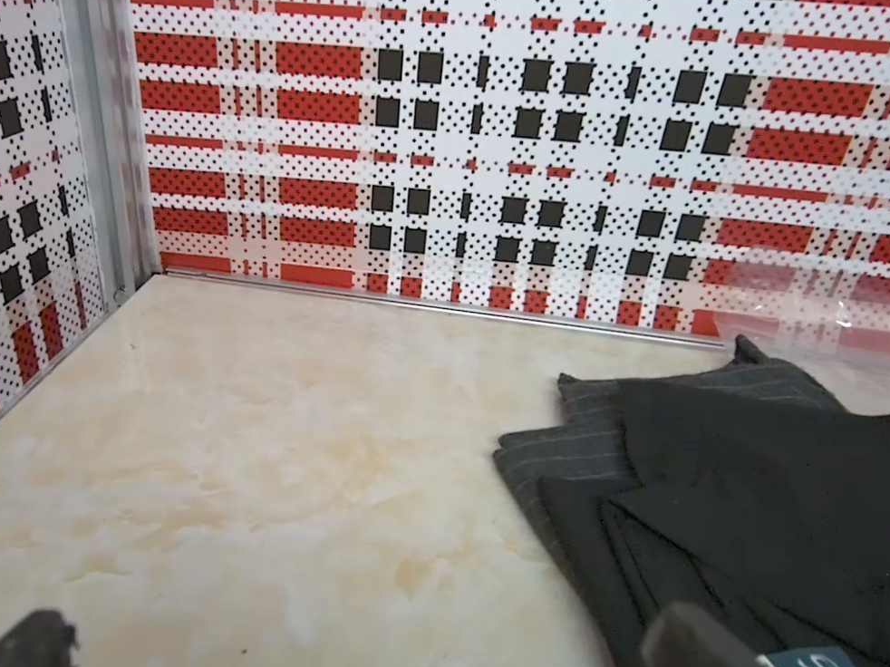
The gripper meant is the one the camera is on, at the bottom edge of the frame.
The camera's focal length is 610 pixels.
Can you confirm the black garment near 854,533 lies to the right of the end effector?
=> Yes
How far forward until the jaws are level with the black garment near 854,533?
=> 0.133 metres
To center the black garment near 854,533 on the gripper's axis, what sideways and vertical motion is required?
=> Right: 0.220 metres; down: 0.121 metres
